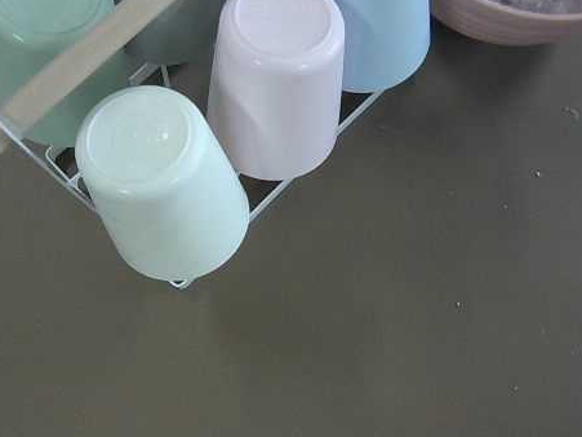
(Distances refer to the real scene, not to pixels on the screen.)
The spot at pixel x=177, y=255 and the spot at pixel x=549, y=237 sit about 266 millimeters from each other.
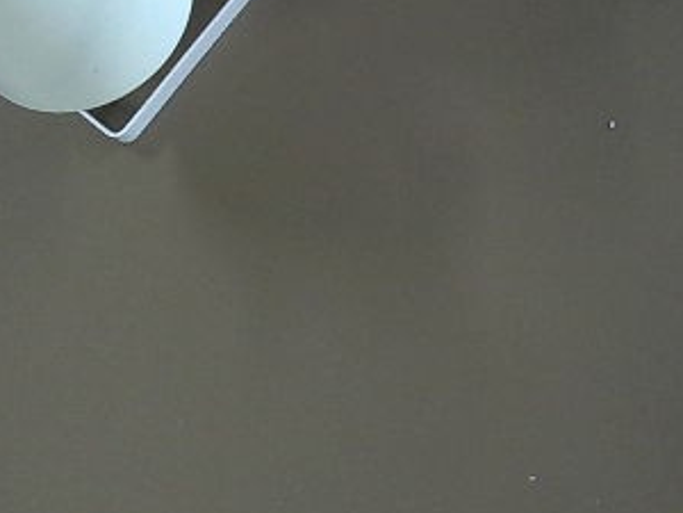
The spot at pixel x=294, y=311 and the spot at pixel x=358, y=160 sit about 62 millimeters from each other.
